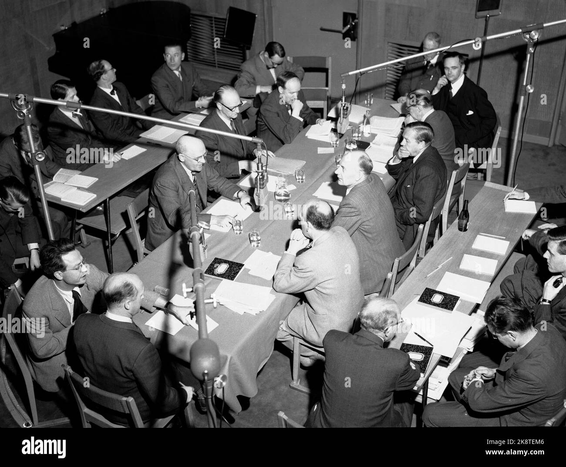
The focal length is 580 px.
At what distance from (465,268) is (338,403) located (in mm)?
1733

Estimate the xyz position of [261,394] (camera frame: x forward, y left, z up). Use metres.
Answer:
(4.52, 0.17, -1.26)

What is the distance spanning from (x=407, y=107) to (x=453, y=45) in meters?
0.93

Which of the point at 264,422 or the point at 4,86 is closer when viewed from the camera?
the point at 264,422

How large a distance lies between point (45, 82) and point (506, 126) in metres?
6.51

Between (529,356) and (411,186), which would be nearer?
(529,356)

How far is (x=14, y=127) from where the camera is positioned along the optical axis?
7949 mm

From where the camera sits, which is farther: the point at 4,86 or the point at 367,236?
the point at 4,86

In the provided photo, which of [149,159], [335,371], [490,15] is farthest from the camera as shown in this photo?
[490,15]

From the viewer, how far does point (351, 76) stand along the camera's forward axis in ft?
28.2

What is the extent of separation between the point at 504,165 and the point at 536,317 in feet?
12.7

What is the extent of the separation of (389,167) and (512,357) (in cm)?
263

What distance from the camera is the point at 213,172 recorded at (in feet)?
17.8

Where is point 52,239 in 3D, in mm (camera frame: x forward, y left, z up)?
(4062, 1623, -40)

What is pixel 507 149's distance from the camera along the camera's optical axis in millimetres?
7773

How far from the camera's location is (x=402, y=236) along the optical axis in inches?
210

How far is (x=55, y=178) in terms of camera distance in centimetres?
560

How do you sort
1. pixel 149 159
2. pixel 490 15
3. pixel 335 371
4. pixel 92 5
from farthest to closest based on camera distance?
pixel 92 5
pixel 490 15
pixel 149 159
pixel 335 371

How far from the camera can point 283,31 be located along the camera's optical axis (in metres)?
8.76

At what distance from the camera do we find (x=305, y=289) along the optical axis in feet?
13.1

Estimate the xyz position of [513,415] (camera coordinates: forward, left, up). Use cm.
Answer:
(345, -137, -109)

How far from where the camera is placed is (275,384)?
15.1 ft

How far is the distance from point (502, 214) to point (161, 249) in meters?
2.95
